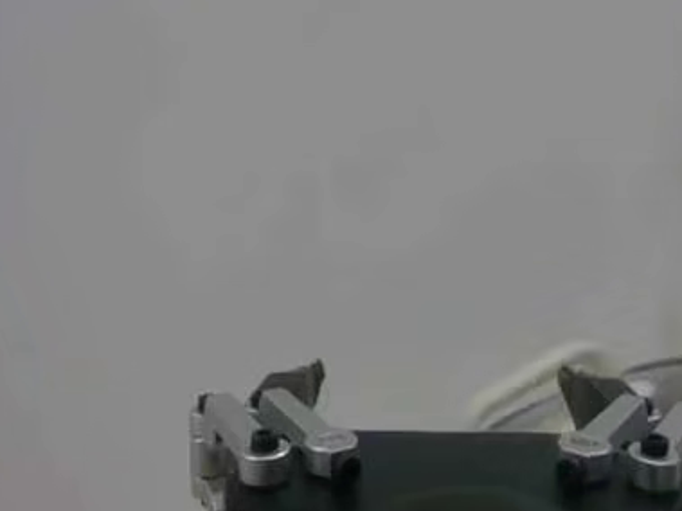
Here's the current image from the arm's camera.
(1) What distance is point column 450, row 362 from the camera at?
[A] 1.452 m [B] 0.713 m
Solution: B
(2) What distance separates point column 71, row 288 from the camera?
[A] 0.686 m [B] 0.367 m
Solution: A
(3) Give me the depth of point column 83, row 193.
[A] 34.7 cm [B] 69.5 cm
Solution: B
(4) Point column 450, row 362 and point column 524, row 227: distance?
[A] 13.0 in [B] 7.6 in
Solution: B
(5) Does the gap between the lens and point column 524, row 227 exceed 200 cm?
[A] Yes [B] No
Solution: B
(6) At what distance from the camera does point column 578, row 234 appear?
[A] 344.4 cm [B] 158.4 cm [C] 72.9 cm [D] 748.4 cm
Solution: C
